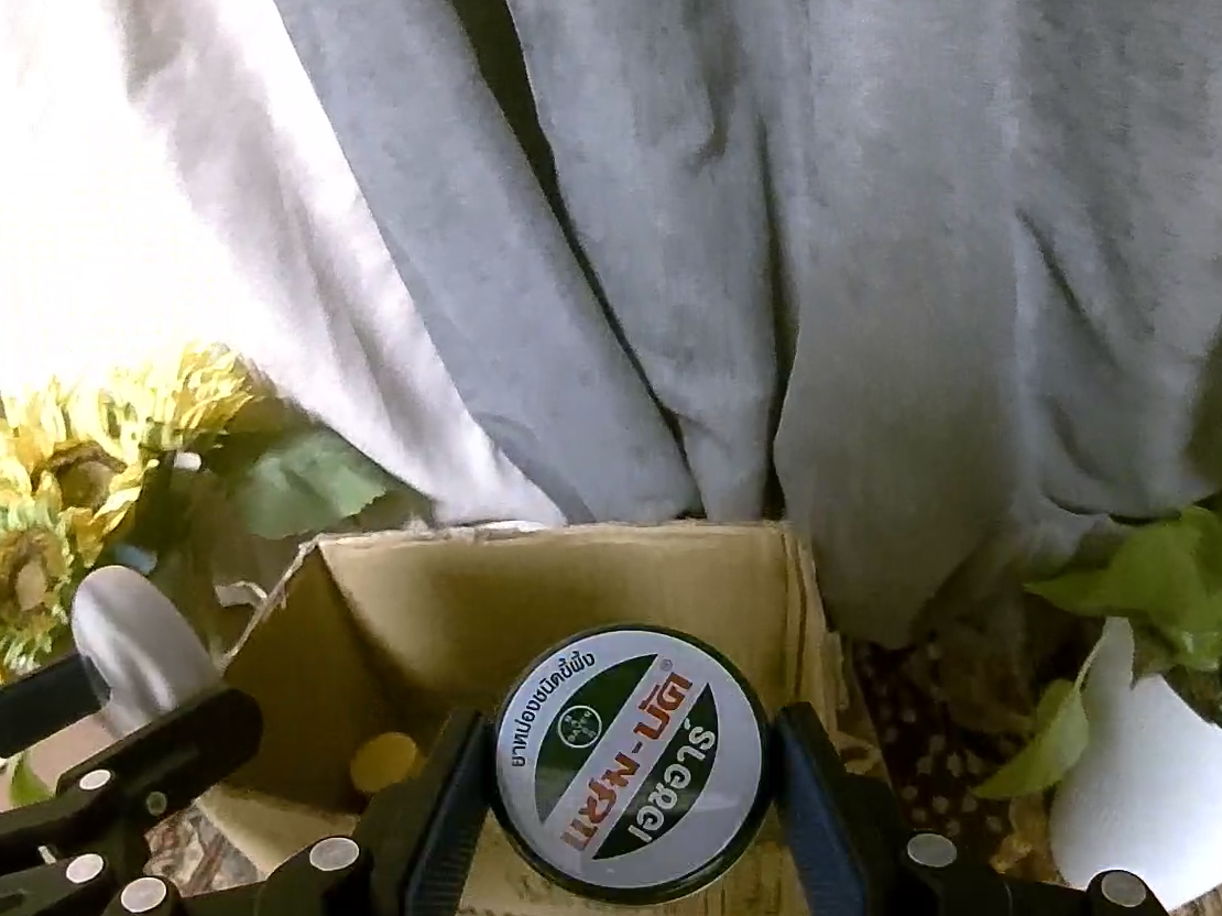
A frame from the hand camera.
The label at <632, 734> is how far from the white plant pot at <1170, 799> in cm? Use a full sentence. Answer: The label at <632, 734> lies at a distance from the white plant pot at <1170, 799> of about 21.8 centimeters.
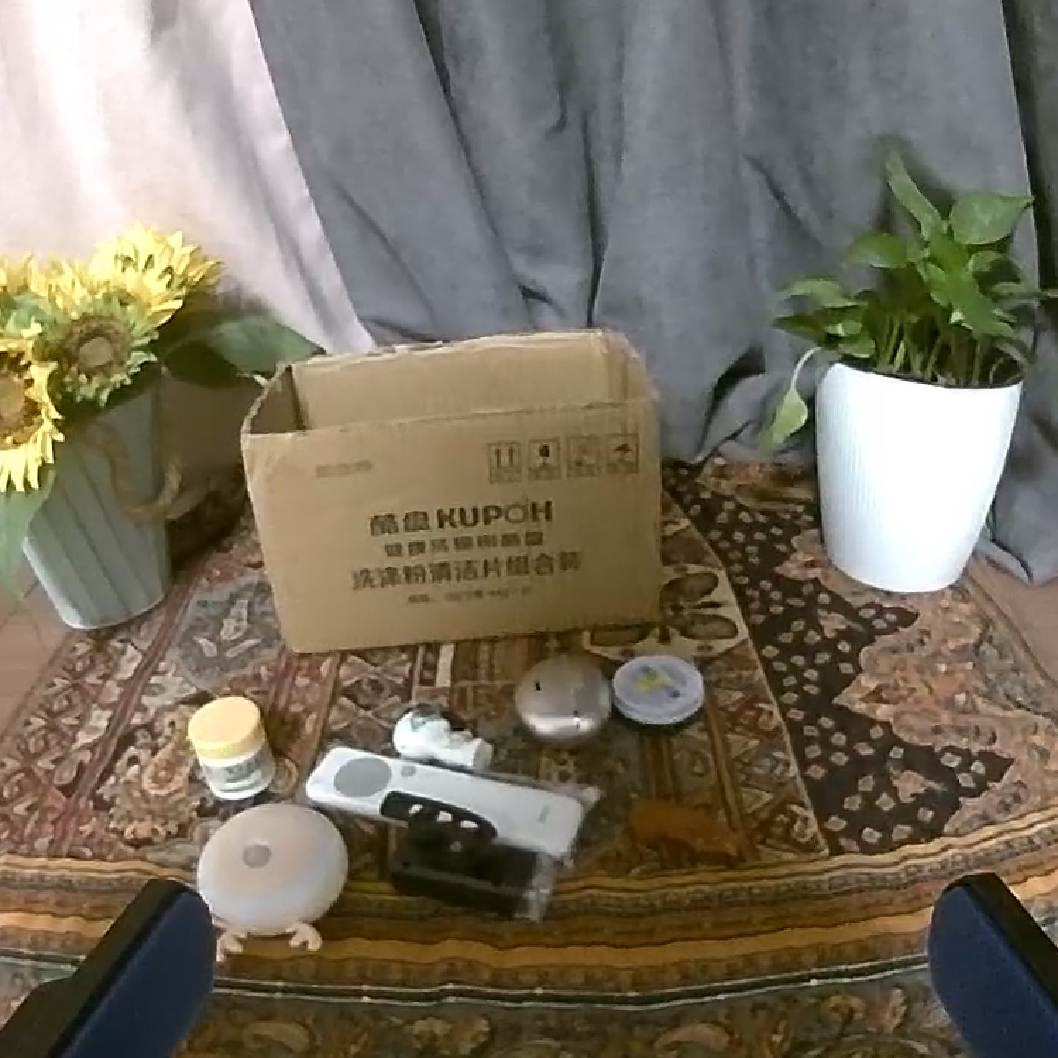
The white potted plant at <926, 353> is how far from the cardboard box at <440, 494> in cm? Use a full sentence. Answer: The white potted plant at <926, 353> lies at a distance from the cardboard box at <440, 494> of about 32.7 centimeters.
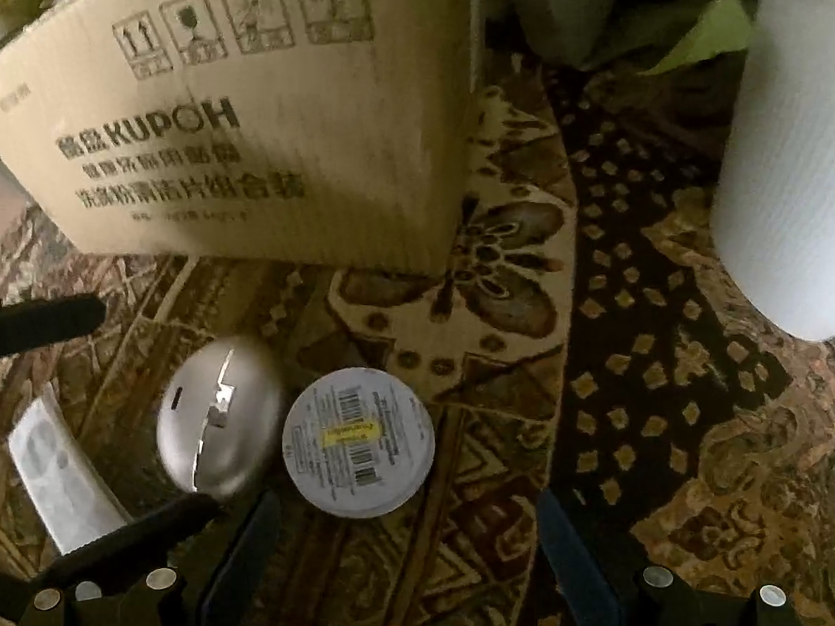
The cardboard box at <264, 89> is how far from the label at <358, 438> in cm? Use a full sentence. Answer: The cardboard box at <264, 89> lies at a distance from the label at <358, 438> of about 11.1 centimeters.
